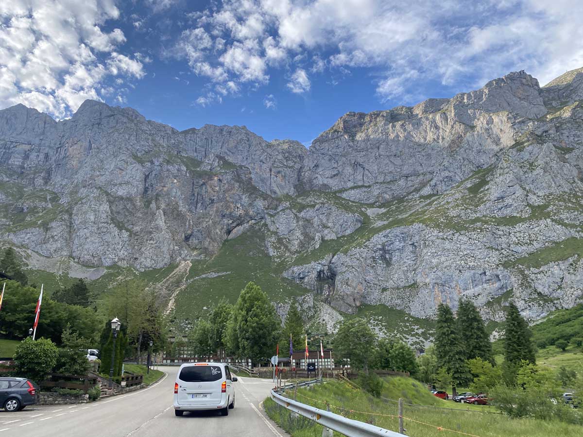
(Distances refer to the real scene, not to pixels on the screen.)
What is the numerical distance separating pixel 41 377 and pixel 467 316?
72.3m

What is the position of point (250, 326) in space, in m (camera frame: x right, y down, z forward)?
(-7.01, 18.39, 62.56)

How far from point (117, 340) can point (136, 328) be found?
17.2 metres

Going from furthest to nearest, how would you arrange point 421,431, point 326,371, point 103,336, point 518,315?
point 518,315
point 326,371
point 103,336
point 421,431

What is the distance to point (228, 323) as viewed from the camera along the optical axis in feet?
230

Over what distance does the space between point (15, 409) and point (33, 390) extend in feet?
3.32

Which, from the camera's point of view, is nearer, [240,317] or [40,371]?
[40,371]

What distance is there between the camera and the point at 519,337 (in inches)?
2391

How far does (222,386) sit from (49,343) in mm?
14295

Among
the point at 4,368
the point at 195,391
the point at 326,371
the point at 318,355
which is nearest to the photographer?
the point at 195,391

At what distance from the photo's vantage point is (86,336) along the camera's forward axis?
50.5 meters

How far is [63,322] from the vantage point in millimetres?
46281

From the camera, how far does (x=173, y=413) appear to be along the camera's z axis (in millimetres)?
16219

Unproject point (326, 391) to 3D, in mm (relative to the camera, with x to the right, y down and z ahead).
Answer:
(2895, 14394, 30516)

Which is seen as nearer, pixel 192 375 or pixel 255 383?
pixel 192 375

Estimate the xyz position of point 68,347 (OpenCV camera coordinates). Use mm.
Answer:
(-14794, 8548, 24266)

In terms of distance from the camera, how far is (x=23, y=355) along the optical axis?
21391mm

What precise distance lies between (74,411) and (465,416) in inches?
897

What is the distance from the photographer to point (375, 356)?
200ft

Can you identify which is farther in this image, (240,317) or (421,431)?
(240,317)

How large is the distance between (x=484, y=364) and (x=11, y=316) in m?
69.5

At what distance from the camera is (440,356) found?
71375 millimetres

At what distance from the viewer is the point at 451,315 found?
72625 millimetres
